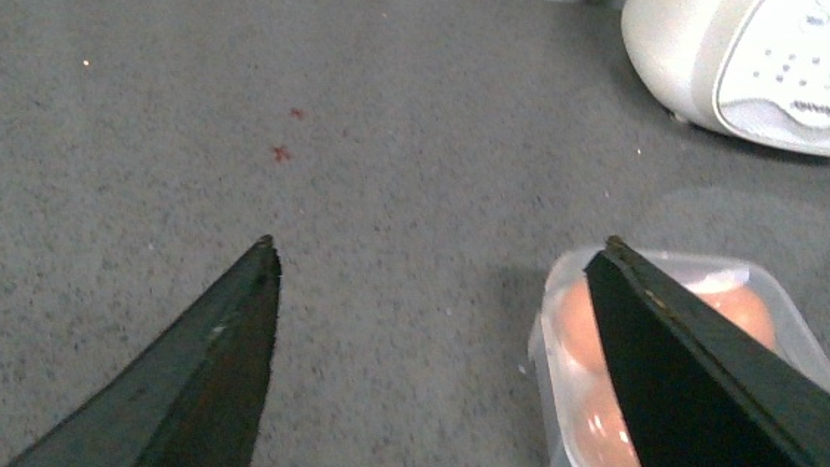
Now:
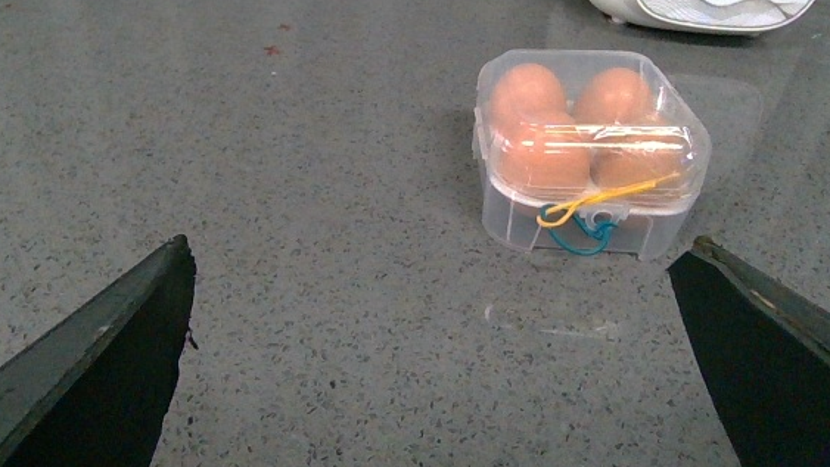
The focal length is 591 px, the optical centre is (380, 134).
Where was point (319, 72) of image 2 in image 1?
[337, 193]
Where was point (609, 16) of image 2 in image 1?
[672, 113]
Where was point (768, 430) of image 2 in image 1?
on the gripper
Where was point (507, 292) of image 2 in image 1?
out of view
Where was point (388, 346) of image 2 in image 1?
out of view
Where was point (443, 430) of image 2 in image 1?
out of view
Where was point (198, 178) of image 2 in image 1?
hidden
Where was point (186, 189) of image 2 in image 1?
hidden
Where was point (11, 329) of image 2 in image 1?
out of view
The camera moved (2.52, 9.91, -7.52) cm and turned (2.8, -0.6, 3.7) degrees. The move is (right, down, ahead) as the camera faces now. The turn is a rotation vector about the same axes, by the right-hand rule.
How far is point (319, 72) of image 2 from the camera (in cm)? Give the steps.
In image 1: (337, 193)
Lens distortion: small
Without the rotation = (337, 193) rotated by (-2.8, 0.6, -3.7) degrees = (348, 225)
Parallax in y = 225 − 72 = 153 px
Pixels from centre = 225 − 134 = 91 px
Depth = (focal length × move down − pixels from centre × move ahead) ÷ parallax = (591 × 9.91 − 91 × (-7.52)) ÷ 153 = (5856.81 − (-684.32)) ÷ 153 = 6541.13 ÷ 153 = 42.8 cm
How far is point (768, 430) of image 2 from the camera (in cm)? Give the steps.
In image 1: it moves with the camera, so can't triangulate
Depth by eye ≈ 8.0 cm
